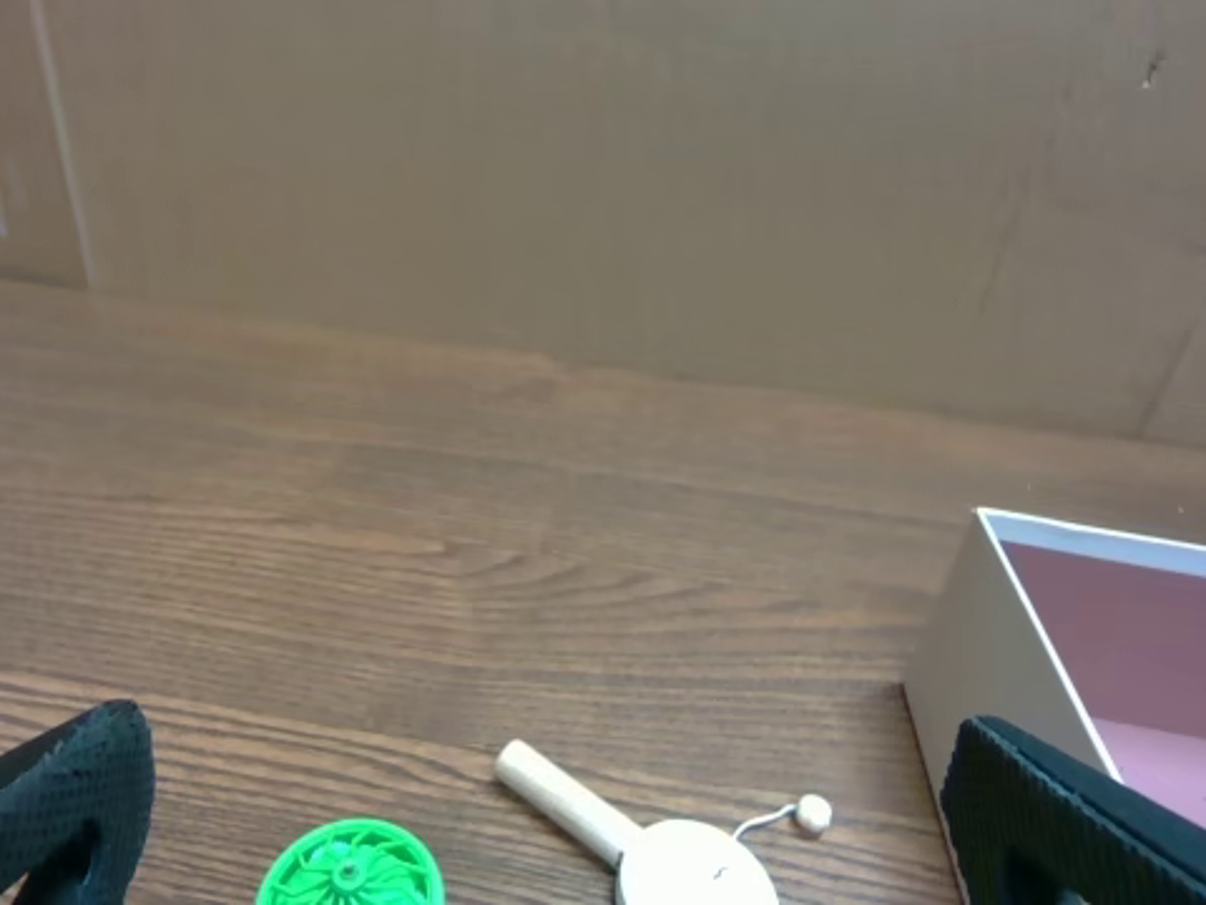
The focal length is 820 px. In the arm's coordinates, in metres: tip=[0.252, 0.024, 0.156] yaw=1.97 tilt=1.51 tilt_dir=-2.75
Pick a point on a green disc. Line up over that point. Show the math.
Green disc: pixel (353, 866)
Spot straight below the gripper: below the picture
Gap right in the picture ≈ -0.039 m
Gap up in the picture ≈ 0.076 m
Picture right, in the arm's axes = (cos(yaw), sin(yaw)) = (cos(1.97), sin(1.97)) = (-0.389, 0.921)
Picture up, in the arm's axes = (-sin(yaw), cos(yaw)) = (-0.921, -0.389)
Move = gap right × picture right + gap up × picture up = -0.039 × (-0.389, 0.921) + 0.076 × (-0.921, -0.389) = (-0.055, -0.065) m
New position = tip + move = (0.252, 0.024) + (-0.055, -0.065) = (0.197, -0.041) m
Length of the move = √((-0.055)² + (-0.065)²) = 0.085 m
Lined up before the move (within 0.02 m)? 0.085 ≥ 0.02, so no
